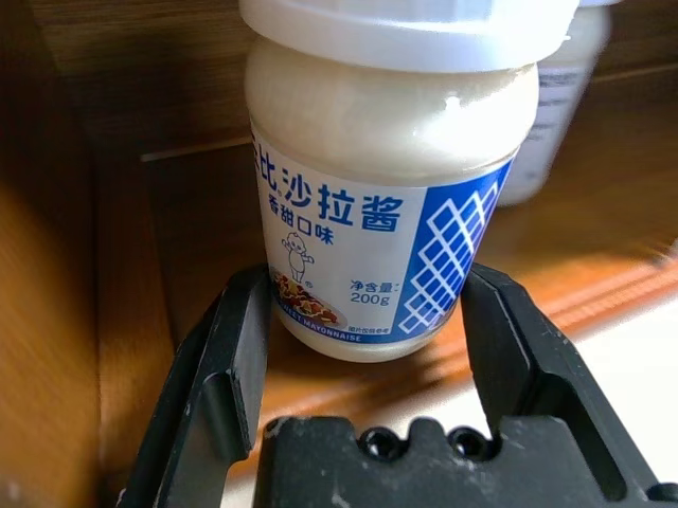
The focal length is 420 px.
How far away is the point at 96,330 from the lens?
0.422ft

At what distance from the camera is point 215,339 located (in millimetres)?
80

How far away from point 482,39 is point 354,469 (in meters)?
0.062

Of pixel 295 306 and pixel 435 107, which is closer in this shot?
pixel 435 107

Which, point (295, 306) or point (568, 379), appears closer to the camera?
point (568, 379)

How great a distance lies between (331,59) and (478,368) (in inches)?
3.04

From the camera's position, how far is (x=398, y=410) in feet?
0.378

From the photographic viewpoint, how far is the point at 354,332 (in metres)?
0.101

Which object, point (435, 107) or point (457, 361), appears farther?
point (457, 361)

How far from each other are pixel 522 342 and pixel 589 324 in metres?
0.075

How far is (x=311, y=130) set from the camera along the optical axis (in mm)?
69

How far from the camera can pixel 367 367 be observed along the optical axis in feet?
0.400

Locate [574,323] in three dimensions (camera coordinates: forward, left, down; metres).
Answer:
(0.138, -0.078, 0.022)

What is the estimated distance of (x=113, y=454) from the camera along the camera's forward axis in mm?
102

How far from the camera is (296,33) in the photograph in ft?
0.203

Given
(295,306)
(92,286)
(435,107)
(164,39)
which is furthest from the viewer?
(164,39)

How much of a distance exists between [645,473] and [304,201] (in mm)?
68

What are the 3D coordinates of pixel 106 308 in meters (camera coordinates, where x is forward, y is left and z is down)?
(0.135, 0.076, 0.017)

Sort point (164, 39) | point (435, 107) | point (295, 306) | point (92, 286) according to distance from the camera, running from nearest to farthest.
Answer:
1. point (435, 107)
2. point (295, 306)
3. point (92, 286)
4. point (164, 39)

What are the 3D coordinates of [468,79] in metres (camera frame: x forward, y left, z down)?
(0.064, -0.020, -0.027)

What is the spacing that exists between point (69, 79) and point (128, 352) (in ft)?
0.415

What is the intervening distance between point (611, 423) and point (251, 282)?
77 mm

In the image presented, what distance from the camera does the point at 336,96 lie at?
65 mm
